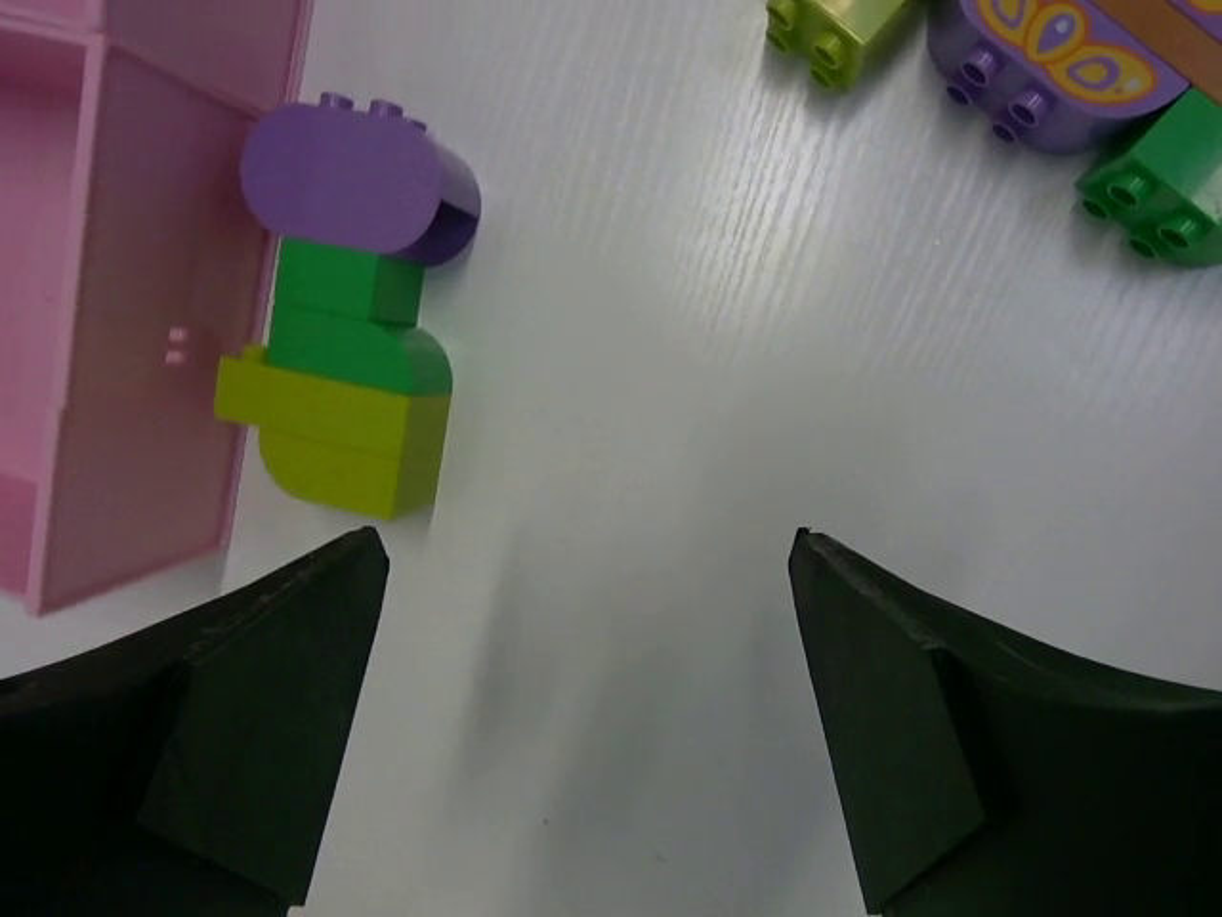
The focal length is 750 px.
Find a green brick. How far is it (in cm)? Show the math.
Location: (401, 362)
Edge pixels: (271, 333), (449, 369)
Apparent size = sqrt((449 - 271)^2 + (369 - 333)^2) = 182 px
Real size: about 5.3 cm
Depth = focal length * real size / apparent size = 750 * 5.3 / 182 = 21.8 cm
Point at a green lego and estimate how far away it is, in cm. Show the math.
Location: (340, 281)
Edge pixels: (279, 271), (420, 296)
Apparent size = sqrt((420 - 279)^2 + (296 - 271)^2) = 143 px
Real size: about 4.2 cm
Depth = focal length * real size / apparent size = 750 * 4.2 / 143 = 22.0 cm
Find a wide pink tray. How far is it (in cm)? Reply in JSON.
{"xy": [134, 249], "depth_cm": 20.4}
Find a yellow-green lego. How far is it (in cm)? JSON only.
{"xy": [837, 37], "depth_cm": 18.7}
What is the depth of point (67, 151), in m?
0.260
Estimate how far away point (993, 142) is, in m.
0.206
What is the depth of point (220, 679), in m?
0.091
